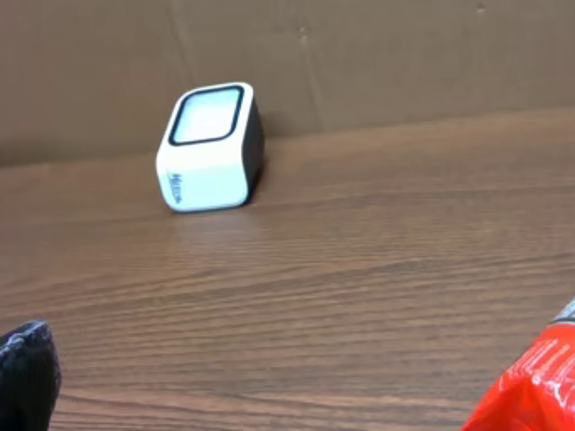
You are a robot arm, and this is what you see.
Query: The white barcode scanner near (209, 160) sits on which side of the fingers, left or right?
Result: left
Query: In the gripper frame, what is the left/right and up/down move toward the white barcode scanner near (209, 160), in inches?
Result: left by 4.2 in, down by 5.9 in
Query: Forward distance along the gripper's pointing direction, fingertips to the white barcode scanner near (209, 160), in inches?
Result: approximately 15.6 in
